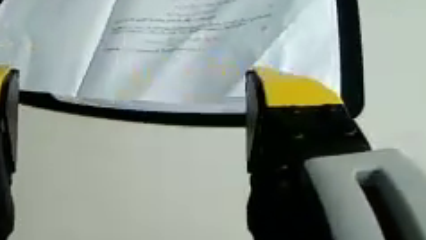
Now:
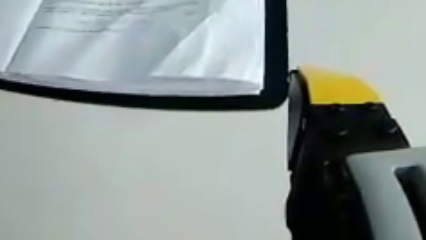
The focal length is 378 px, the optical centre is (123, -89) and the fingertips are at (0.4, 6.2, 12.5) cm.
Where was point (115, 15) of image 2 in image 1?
[186, 32]
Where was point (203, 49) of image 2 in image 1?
[281, 65]
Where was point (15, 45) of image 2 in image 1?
[84, 69]
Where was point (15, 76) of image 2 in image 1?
[86, 100]
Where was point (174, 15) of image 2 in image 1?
[248, 30]
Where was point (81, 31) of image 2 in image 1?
[152, 51]
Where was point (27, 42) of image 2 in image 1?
[97, 65]
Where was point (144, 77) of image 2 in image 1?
[221, 97]
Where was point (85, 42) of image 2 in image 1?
[157, 62]
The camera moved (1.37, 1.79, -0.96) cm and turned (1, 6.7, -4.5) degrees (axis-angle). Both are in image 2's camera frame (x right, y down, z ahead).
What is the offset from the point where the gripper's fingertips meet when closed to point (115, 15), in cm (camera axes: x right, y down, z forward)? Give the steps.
In image 1: (186, 32)
Lens distortion: too large to triangulate
Depth by eye ≈ 27.6 cm
Right of the camera ≈ -0.6 cm
Down from the camera ≈ 7.8 cm
Offset = (right, down, depth) - fingertips = (-0.6, 7.8, 27.6) - (0.4, 6.2, 12.5) = (-1.0, 1.6, 15.1) cm
Between the fingers? no
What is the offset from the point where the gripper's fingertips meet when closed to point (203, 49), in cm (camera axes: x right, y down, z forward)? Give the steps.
In image 1: (281, 65)
Lens distortion: too large to triangulate
Depth by eye ≈ 21.6 cm
Right of the camera ≈ 4.9 cm
Down from the camera ≈ 8.4 cm
Offset = (right, down, depth) - fingertips = (4.9, 8.4, 21.6) - (0.4, 6.2, 12.5) = (4.5, 2.2, 9.1) cm
Between the fingers? no
